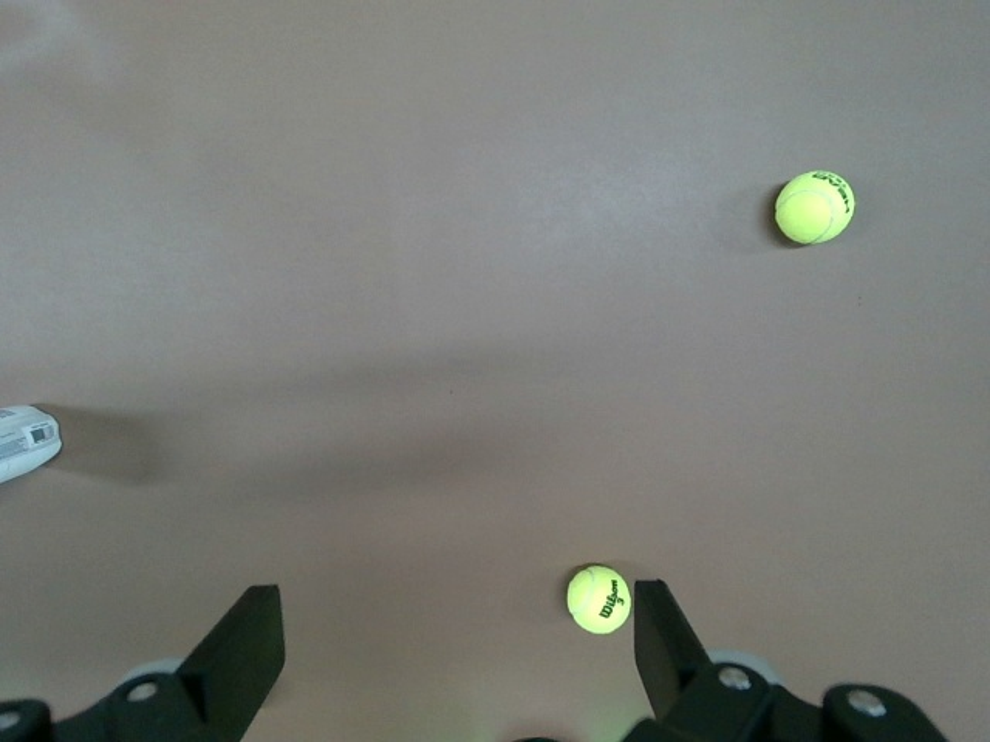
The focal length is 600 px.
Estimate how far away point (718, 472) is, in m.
0.65
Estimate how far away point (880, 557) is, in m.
0.66
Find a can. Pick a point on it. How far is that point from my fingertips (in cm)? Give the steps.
Where the fingertips would meet: at (459, 591), depth ≈ 16.4 cm
Can: at (23, 442), depth ≈ 61.7 cm
Forward = object depth − fingertip depth = 61.7 − 16.4 = 45.3 cm
Right of the fingertips ≈ -48.3 cm
Down from the fingertips ≈ 1.3 cm
Distance = √(forward² + right² + down²) = √(45.3² + (-48.3)² + 1.3²) = 66.2 cm
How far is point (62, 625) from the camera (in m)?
0.72
